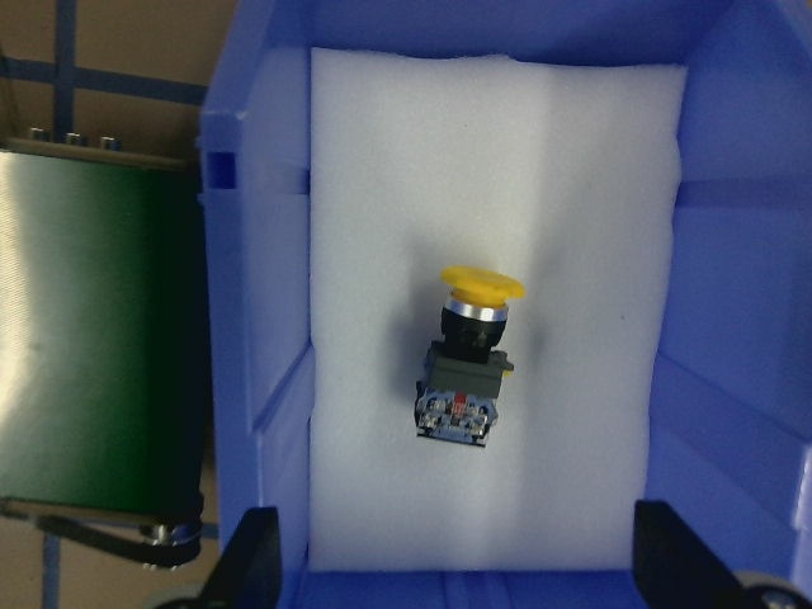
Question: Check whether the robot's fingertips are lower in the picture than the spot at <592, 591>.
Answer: No.

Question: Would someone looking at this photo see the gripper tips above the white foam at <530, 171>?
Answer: No.

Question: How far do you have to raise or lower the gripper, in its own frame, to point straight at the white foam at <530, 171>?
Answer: 10.6 centimeters up.

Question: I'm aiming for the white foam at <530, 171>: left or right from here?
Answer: Right.

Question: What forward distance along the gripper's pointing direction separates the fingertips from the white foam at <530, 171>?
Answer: Around 13.0 centimeters.

